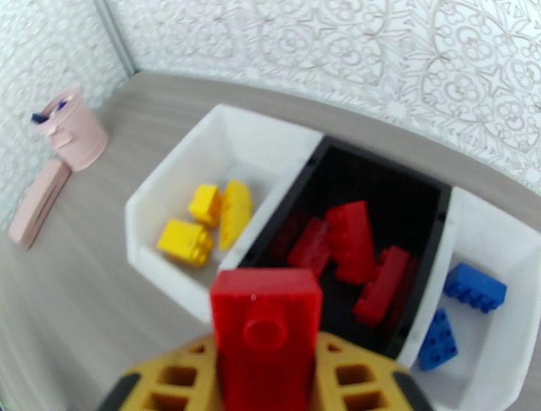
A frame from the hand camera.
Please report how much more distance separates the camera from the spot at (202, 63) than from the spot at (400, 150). ~0.162 metres
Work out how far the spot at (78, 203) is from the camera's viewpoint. ~0.353 metres
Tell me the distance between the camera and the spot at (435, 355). ~0.171 metres
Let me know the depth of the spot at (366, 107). ~0.379 metres
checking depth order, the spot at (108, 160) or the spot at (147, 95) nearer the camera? The spot at (108, 160)
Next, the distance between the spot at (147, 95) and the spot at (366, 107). ~0.391 metres
